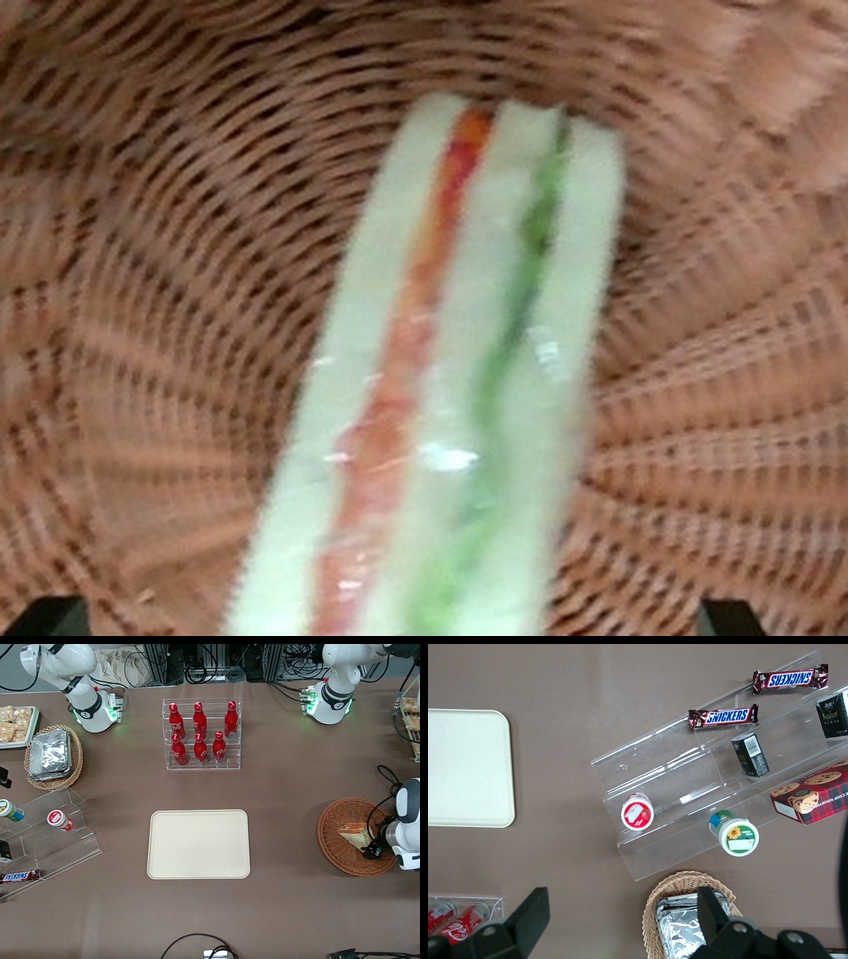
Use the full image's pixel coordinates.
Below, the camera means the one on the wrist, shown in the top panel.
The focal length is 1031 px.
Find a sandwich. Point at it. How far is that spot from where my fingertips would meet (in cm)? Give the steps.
Where the fingertips would meet: pixel (403, 613), depth ≈ 16.3 cm
Sandwich: pixel (417, 498), depth ≈ 17.3 cm
Forward = object depth - fingertip depth = 17.3 - 16.3 = 1.0 cm
Right of the fingertips ≈ 0.2 cm
Down from the fingertips ≈ -1.6 cm
Straight-line distance = sqrt(forward^2 + right^2 + down^2) = sqrt(1.0^2 + 0.2^2 + (-1.6)^2) = 1.9 cm
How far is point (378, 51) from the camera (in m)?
0.243
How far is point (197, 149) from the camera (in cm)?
25.8
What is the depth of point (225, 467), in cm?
27.5
